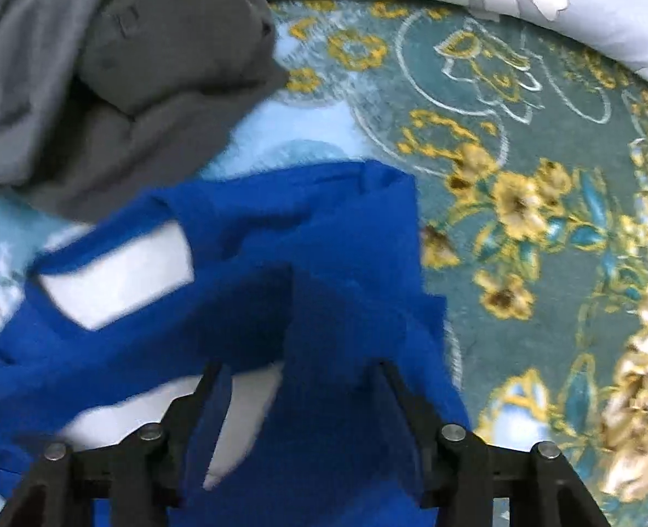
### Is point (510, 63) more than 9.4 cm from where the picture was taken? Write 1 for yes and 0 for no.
1

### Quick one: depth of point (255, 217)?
0.170 m

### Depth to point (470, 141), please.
0.190 m

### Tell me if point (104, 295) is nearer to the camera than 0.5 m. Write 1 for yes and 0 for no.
1

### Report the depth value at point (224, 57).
0.148 m

